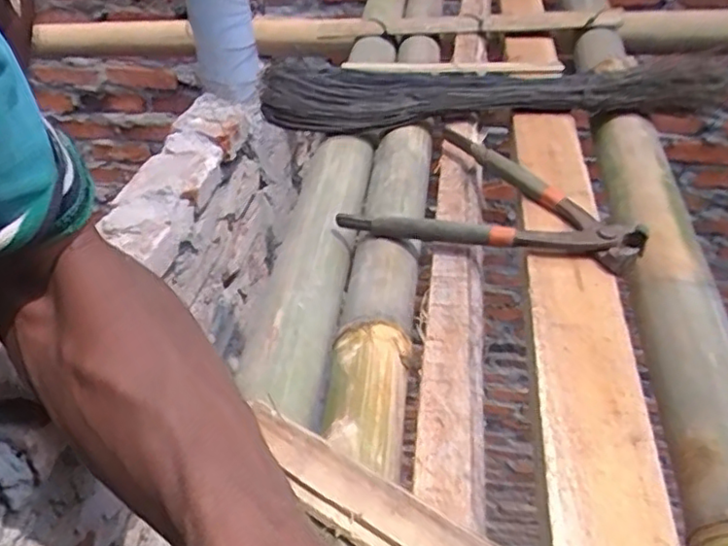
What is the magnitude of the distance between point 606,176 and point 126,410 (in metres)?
0.48

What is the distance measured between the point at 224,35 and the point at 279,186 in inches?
10.88

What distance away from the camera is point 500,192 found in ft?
1.77

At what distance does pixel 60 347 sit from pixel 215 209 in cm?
59.5

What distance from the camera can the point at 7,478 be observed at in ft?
1.60

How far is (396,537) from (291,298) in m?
0.19

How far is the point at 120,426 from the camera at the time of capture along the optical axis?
25.8 centimetres

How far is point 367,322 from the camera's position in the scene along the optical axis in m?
0.41

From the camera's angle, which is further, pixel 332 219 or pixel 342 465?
pixel 332 219

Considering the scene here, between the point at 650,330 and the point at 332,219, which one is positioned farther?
the point at 332,219

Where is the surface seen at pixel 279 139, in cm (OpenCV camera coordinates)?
(-14.6, -23.0, 109.9)

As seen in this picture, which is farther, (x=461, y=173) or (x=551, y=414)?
(x=461, y=173)

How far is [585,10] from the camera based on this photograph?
783 millimetres

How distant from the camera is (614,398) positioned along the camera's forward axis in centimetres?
35.2

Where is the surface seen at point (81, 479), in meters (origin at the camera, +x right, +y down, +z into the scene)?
(-0.254, 0.186, 0.575)

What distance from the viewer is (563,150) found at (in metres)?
0.56

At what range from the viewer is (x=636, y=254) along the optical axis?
42.5cm

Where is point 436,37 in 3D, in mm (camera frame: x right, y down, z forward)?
(94, -302, 817)

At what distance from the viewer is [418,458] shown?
34.0 centimetres

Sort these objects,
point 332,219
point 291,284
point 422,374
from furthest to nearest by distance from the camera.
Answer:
point 332,219 > point 291,284 > point 422,374

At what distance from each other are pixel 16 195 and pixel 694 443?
359 millimetres

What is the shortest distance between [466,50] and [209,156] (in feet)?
1.18

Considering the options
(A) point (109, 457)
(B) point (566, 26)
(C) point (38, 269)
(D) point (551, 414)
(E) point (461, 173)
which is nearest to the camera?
(A) point (109, 457)
